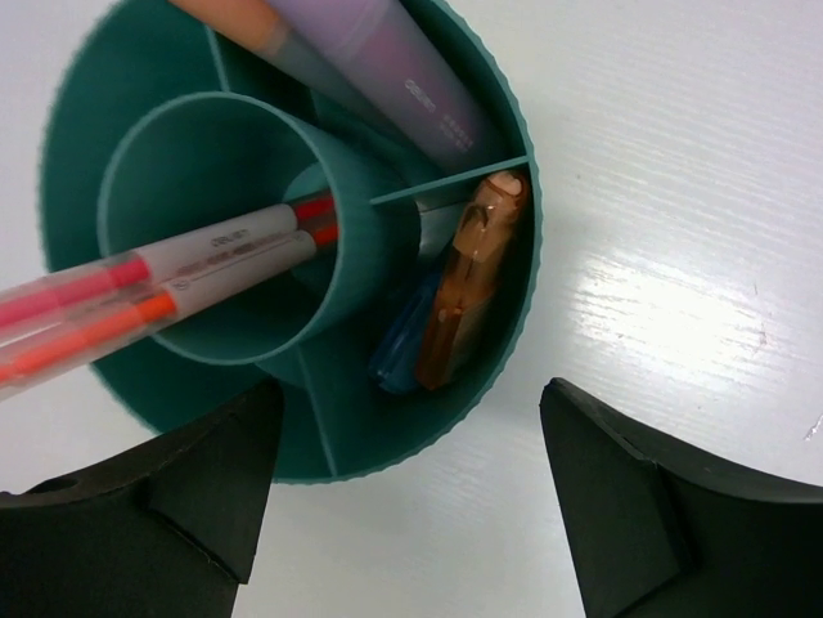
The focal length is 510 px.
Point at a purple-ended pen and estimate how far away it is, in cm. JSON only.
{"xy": [369, 39], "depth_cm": 12.0}
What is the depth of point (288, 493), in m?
0.260
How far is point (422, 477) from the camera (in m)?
0.246
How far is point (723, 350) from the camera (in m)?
0.213
